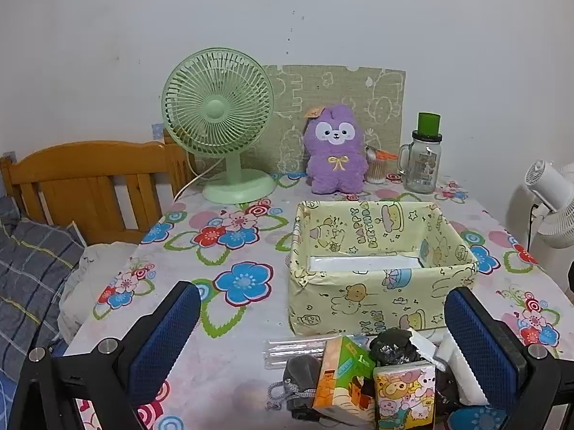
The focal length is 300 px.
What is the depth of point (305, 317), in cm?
28.3
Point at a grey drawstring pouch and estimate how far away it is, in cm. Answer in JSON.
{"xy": [301, 385], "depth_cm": 21.5}
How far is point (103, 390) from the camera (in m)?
0.04
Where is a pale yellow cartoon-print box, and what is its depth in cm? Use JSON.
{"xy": [380, 287], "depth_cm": 26.8}
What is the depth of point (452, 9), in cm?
61.4
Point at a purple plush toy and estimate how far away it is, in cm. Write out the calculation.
Location: (336, 153)
Opposite edges: (307, 155), (365, 146)
Size in the image = √((365 - 307)² + (155 - 146)²) = 59 px
Physical size ≈ 13.9 cm
Depth = focal length × physical size / size in the image = 300 × 13.9 / 59 = 70.7 cm
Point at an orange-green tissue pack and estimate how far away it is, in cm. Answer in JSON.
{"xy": [342, 382], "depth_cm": 20.0}
